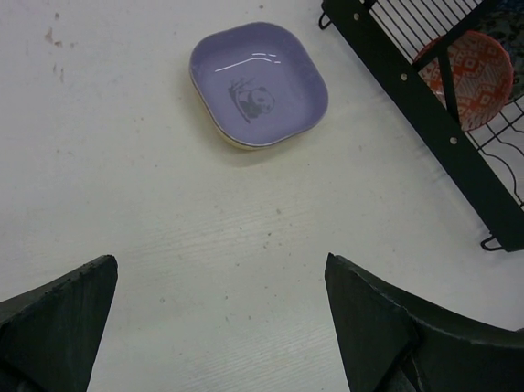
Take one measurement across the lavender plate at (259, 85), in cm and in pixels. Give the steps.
Real span: about 14.3 cm
Opposite edges: (229, 29), (288, 137)
Span in the image = sqrt((288 - 229)^2 + (137 - 29)^2) = 123 px
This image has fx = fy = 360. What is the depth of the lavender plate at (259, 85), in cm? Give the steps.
Depth = focal length * real span / span in the image = 360 * 14.3 / 123 = 41.9 cm
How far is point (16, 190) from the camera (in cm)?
35.3
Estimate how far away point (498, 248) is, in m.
0.432
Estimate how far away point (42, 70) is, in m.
0.389
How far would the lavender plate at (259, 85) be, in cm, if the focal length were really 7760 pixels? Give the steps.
Depth = focal length * real span / span in the image = 7760 * 14.3 / 123 = 902.2 cm
